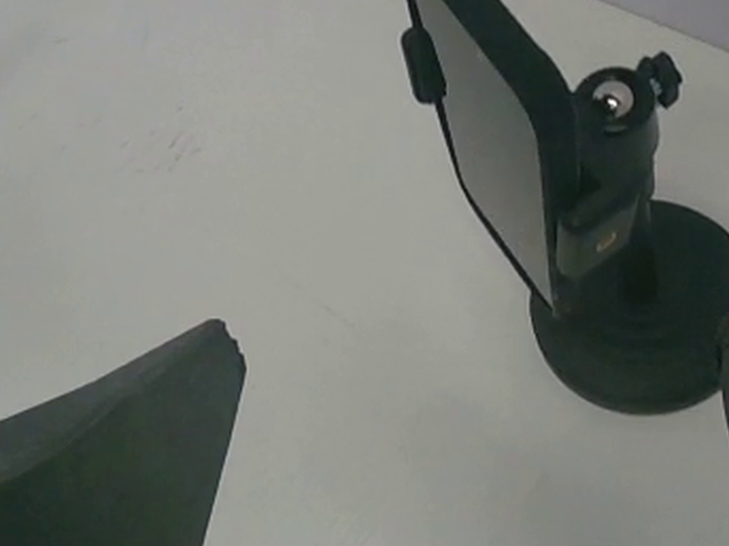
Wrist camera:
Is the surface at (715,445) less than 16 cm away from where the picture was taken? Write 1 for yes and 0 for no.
0
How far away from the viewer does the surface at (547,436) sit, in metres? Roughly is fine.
Around 0.40 m.
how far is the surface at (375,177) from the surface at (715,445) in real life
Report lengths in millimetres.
Around 246 mm.
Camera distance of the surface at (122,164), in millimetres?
Around 572 mm.
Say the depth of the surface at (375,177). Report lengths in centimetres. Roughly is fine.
Around 50 cm.
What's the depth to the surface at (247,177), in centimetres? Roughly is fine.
Around 53 cm.
